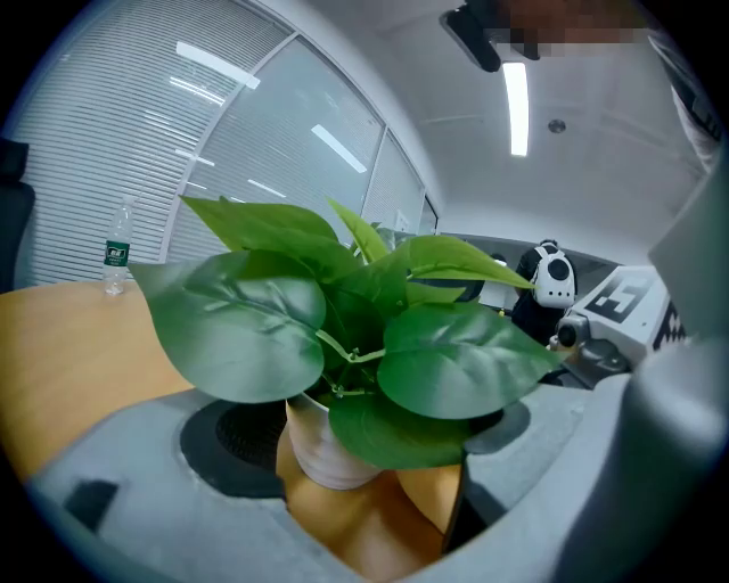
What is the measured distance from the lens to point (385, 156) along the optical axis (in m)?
1.44

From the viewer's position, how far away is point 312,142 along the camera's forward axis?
85.0 centimetres

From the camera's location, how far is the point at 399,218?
1802 mm

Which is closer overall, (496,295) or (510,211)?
(510,211)

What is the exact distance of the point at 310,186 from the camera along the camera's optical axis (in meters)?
0.93

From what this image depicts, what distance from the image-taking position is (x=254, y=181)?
0.68 m

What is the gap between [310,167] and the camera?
35.18 inches

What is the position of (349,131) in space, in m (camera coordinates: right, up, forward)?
(-0.129, 1.192, 1.030)

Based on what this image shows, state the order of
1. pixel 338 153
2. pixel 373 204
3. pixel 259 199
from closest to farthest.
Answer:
1. pixel 259 199
2. pixel 338 153
3. pixel 373 204

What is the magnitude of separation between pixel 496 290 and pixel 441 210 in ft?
8.72

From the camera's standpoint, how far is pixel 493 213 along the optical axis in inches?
98.30

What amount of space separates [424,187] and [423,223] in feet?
1.84

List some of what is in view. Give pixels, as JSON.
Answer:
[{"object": "flower pot", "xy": [325, 448]}]

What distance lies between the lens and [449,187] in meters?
2.95

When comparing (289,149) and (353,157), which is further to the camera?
(353,157)

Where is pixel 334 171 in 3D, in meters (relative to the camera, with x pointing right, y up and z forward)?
(-0.218, 0.804, 1.036)

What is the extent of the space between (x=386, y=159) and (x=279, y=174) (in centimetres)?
116.1

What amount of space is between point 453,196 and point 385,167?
2.20 m
